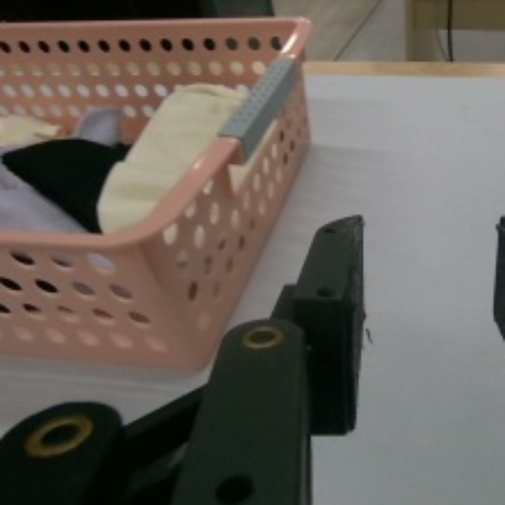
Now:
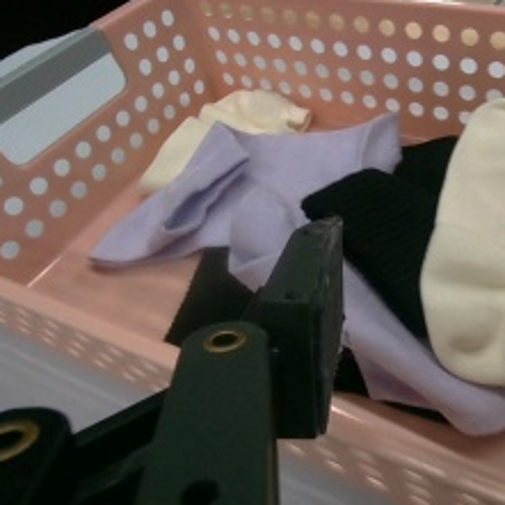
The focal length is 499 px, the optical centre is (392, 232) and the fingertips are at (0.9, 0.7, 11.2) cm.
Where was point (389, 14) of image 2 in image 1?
[103, 35]
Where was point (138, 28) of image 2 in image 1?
out of view
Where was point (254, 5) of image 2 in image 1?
out of view
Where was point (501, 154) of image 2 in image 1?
[189, 120]
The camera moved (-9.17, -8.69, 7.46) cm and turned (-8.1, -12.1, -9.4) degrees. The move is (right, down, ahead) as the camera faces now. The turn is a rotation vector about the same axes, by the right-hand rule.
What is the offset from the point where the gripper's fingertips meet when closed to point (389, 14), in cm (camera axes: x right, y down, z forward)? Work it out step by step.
In image 1: (103, 35)
Lens distortion: small
Corrected for the turn = (103, 35) rotated by (8.1, 12.1, 9.4) degrees = (254, -66)
Shift in x = 254 − 389 = -135 px
Pixels from centre = 254 − 392 = -138 px
Depth = (focal length × move right − pixels from centre × move ahead) / shift = (499 × (-9.17) − (-138) × 7.46) / (-135) = (-4575.83 − (-1029.48)) / (-135) = -3546.35 / (-135) = 26.3 cm
Right of the camera = (x − centre x) × depth / focal length = (389 − 392) × 26.3 / 499 = -0.2 cm
Down from the camera = (y − centre y) × depth / focal length = (14 − 232) × 26.3 / 499 = -11.5 cm
Offset = (right, down, depth) − fingertips = (-0.2, -11.5, 26.3) − (0.9, 0.7, 11.2) = (-1.1, -12.2, 15.1) cm
Between the fingers? no
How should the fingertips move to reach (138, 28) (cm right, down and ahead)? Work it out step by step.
In image 1: out of view, so can't triangulate
Estimated depth ≈ 27.9 cm
Right of the camera ≈ -14.4 cm
Down from the camera ≈ -11.5 cm
Offset = (right, down, depth) − fingertips = (-14.4, -11.5, 27.9) − (0.9, 0.7, 11.2) = (-15.3, -12.2, 16.7) cm
Between the fingers? no
